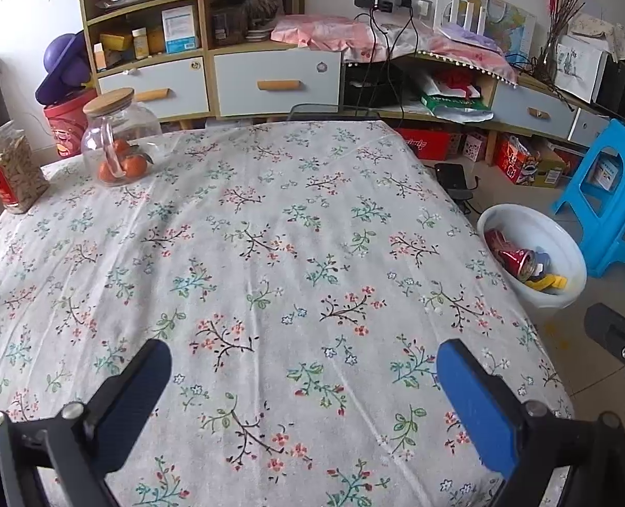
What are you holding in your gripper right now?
Nothing.

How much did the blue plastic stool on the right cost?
I can't tell the stool's price from this photo.

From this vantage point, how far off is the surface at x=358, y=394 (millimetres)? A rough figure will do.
Judging by eye, the surface at x=358, y=394 is 221 millimetres from the camera.

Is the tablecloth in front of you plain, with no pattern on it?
No, it's patterned.

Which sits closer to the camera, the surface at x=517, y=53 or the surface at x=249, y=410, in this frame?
Looking at the surface at x=517, y=53 and the surface at x=249, y=410, what sits nearer the lens is the surface at x=249, y=410.

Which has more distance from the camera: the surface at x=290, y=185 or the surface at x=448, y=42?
Between the surface at x=448, y=42 and the surface at x=290, y=185, the more distant from the lens is the surface at x=448, y=42.

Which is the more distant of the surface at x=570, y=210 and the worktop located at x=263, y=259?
Seen from the camera, of the surface at x=570, y=210 and the worktop located at x=263, y=259 the further one is the surface at x=570, y=210.

